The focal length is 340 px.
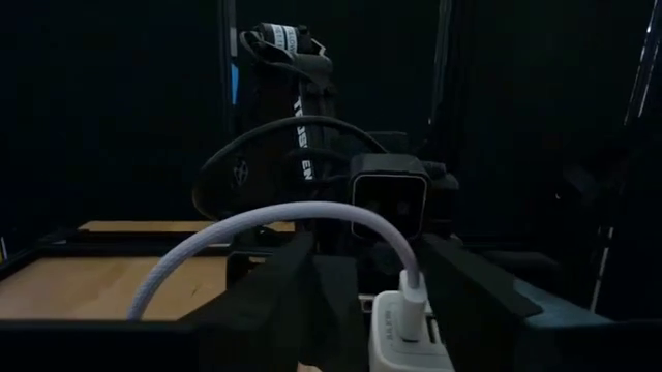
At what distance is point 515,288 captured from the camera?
0.068m

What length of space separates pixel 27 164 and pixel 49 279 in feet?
2.628

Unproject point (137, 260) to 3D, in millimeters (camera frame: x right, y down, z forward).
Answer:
(-342, 125, 580)

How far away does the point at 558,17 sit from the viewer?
92.8 cm

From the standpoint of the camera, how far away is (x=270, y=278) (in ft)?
0.239

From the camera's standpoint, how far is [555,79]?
95.3cm

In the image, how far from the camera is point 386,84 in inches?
42.00

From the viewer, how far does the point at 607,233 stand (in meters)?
1.590

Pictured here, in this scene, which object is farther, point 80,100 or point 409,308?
point 80,100

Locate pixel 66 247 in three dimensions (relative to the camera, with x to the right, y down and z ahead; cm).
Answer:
(-47.0, 10.3, 58.5)

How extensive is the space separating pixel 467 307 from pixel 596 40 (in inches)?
48.37

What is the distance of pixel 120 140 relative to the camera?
1048mm

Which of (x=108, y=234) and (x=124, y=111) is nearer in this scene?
(x=108, y=234)

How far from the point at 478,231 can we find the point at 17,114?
4.432 feet

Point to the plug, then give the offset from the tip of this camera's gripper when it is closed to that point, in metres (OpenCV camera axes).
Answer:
(411,284), offset (0.015, 0.011, -0.003)

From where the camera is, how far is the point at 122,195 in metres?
1.085

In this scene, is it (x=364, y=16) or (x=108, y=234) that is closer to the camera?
(x=108, y=234)

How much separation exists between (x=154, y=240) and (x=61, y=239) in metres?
0.162
